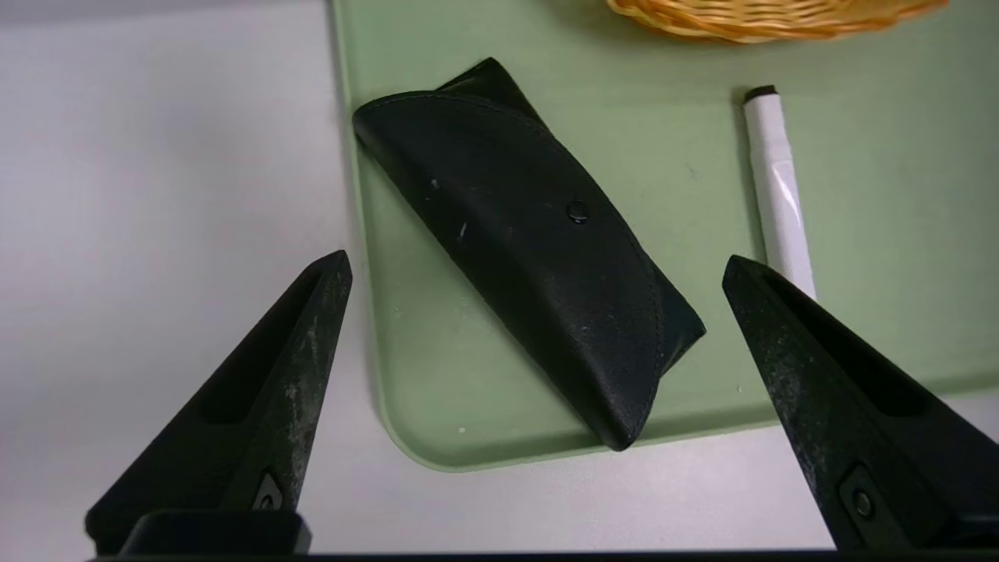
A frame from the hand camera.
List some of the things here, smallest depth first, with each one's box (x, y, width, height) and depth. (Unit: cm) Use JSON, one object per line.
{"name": "black leather glasses case", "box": [354, 59, 351, 391], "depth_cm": 20.0}
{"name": "white marker pen", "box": [744, 85, 72, 214], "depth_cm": 23.2}
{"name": "green tray", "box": [334, 0, 665, 471], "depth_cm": 25.2}

